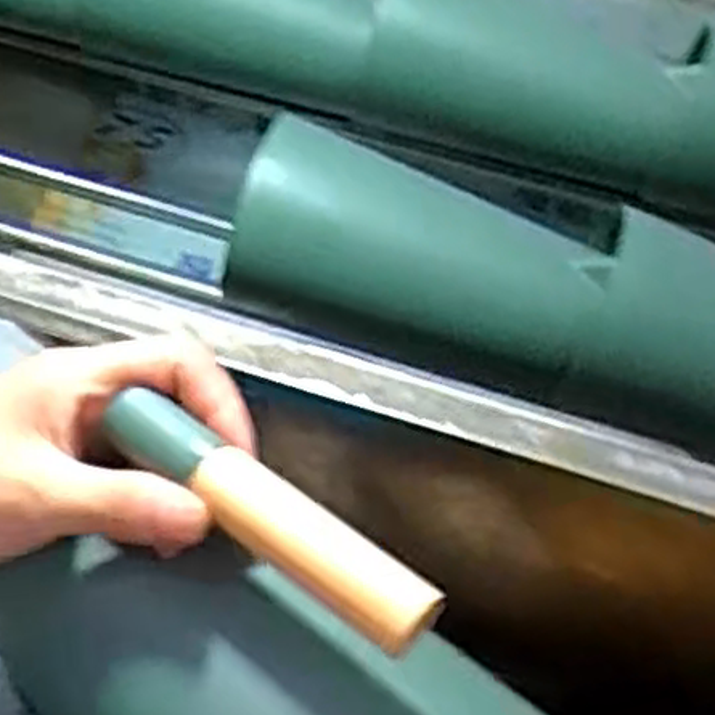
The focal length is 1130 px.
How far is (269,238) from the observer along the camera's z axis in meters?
0.729

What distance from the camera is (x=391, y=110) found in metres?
0.924

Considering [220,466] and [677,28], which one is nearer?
[220,466]

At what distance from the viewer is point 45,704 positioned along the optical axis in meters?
0.386

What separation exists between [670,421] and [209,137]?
55.0 centimetres

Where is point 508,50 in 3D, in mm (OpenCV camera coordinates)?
(120, -245, 914)

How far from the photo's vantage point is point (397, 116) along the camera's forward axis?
92.7cm

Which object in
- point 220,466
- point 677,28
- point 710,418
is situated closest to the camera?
point 220,466

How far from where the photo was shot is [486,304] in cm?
74.3

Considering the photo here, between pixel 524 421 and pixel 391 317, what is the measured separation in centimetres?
12.5

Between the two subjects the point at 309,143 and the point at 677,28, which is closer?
the point at 309,143

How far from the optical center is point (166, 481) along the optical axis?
1.129 feet

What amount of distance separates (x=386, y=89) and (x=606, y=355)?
1.021 ft

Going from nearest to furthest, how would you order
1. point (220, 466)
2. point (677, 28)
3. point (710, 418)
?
point (220, 466) → point (710, 418) → point (677, 28)

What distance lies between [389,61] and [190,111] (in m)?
0.260

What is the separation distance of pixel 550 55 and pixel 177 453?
670 mm

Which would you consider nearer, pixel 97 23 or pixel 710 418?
pixel 710 418

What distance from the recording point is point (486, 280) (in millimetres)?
743

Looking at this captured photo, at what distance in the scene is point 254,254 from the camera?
731mm

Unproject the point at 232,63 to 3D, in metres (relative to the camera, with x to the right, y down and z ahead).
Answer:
(-0.108, -0.252, 0.971)

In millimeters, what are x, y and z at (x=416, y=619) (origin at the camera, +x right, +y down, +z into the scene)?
(16, 73, 318)

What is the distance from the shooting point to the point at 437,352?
0.754 metres

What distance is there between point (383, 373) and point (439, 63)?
1.063ft
